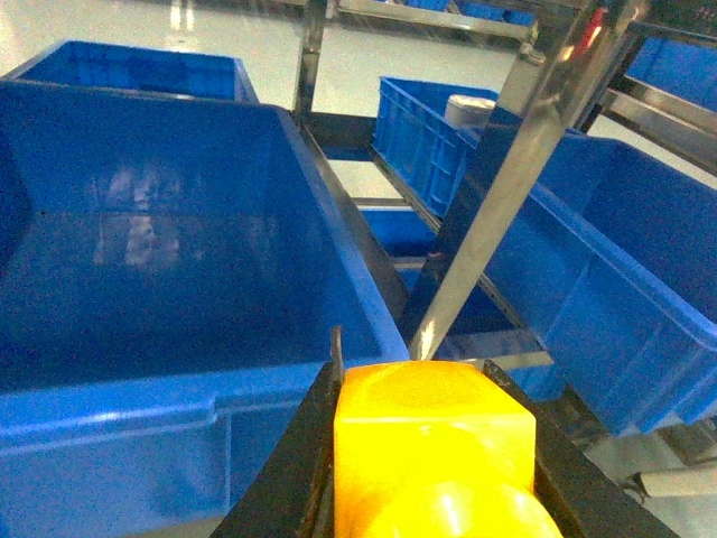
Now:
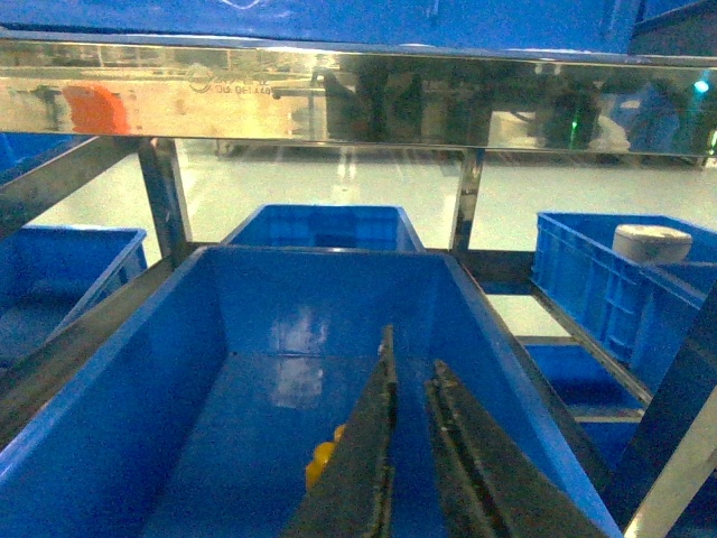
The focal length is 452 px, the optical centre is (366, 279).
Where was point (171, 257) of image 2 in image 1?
out of view
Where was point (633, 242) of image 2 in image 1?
[461, 111]
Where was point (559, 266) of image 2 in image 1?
[396, 131]
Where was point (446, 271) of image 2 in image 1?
[278, 125]
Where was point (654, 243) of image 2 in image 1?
[478, 114]
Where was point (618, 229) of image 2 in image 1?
[451, 98]
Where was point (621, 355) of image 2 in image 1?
[439, 212]
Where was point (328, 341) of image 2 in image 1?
[157, 197]
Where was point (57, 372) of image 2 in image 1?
out of view
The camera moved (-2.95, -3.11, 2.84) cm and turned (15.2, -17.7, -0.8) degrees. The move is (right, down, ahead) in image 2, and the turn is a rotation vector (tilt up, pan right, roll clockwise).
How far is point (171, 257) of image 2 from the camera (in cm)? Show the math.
In image 1: out of view, so can't triangulate
Depth by eye ≈ 98.8 cm
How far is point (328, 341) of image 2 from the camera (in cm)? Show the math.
In image 1: (157, 197)
Lens distortion: small
With the camera's turn undone = (157, 197) rotated by (-15.2, 17.7, 0.8) degrees = (312, 319)
Shift in y = 319 − 341 = -22 px
Pixels from centre = 319 − 279 = 40 px
Depth = (focal length × move down − pixels from centre × move ahead) ÷ shift = (452 × (-3.11) − 40 × 2.84) ÷ (-22) = (-1405.72 − 113.6) ÷ (-22) = -1519.32 ÷ (-22) = 69.1 cm
